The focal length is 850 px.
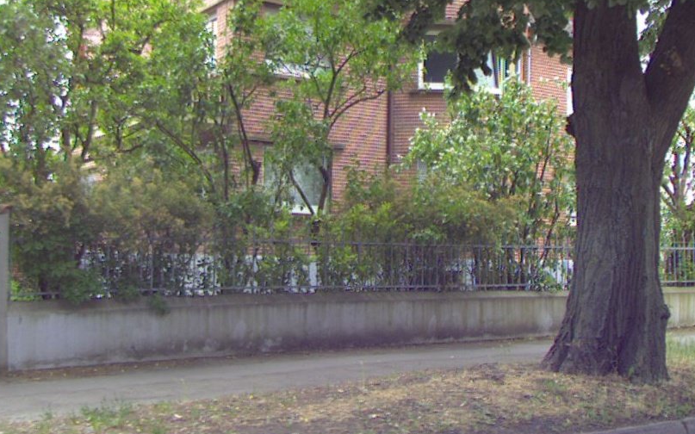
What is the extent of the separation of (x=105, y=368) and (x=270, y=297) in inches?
102

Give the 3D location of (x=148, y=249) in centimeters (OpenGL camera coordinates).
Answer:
(-253, -39, -1054)

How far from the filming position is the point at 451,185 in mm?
13192

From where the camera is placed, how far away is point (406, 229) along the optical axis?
12069 millimetres

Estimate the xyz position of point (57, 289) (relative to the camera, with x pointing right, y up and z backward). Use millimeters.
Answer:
(-3285, -791, -9327)

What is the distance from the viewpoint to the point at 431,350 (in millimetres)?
10961

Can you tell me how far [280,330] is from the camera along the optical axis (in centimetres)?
1118

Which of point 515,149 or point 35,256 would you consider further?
point 515,149

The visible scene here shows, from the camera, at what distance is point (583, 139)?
8.69 metres

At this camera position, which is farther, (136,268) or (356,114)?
(356,114)

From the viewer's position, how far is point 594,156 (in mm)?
8622

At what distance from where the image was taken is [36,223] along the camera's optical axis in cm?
910

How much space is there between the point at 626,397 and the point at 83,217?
6017mm

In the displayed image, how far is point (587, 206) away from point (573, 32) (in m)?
1.68

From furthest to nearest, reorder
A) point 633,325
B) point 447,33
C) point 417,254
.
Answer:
1. point 417,254
2. point 447,33
3. point 633,325

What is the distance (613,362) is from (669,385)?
0.52m

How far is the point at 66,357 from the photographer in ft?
30.9

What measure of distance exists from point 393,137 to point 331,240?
27.6ft

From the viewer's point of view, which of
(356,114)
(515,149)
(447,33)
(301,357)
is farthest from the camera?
(356,114)

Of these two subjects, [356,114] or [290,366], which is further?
[356,114]

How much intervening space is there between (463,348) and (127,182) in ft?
16.2

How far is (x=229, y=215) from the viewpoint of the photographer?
35.2ft

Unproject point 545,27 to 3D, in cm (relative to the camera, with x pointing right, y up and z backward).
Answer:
(179, 166, -796)
